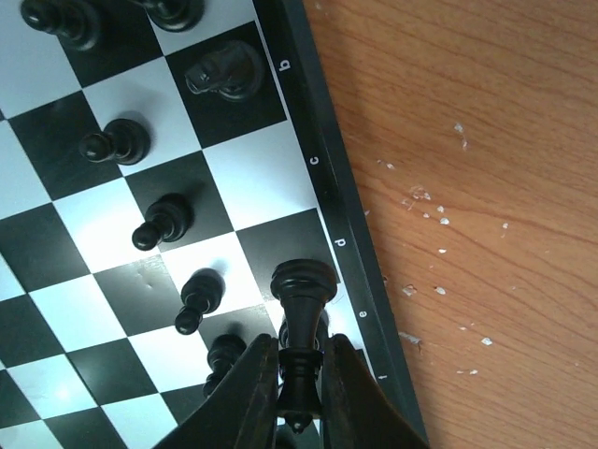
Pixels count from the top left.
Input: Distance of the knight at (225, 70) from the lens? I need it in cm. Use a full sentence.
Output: From the viewpoint of this photo, the knight at (225, 70) is 9.3 cm away.
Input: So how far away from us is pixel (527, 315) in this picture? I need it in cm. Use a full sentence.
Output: The camera depth at pixel (527, 315) is 15.8 cm.
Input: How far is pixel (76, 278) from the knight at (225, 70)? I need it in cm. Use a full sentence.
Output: Pixel (76, 278) and the knight at (225, 70) are 10.9 cm apart.
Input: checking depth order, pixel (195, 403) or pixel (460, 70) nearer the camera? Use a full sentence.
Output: From the camera's viewpoint, the closer of pixel (195, 403) and pixel (460, 70) is pixel (460, 70).
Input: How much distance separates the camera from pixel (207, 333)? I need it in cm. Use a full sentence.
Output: Along the camera's viewing axis, pixel (207, 333) is 15.2 cm out.
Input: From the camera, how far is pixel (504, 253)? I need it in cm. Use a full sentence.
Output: Pixel (504, 253) has a depth from the camera of 14.9 cm.
